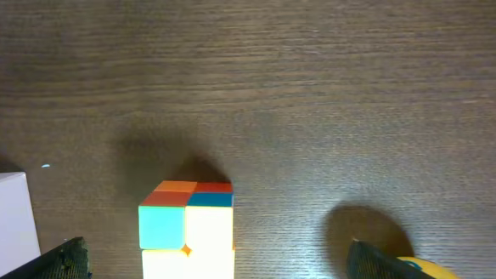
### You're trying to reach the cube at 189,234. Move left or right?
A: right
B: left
B

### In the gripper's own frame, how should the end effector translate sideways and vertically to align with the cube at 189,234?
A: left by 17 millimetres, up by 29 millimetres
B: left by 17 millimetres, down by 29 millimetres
B

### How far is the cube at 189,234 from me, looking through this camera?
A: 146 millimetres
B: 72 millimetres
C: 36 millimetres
A

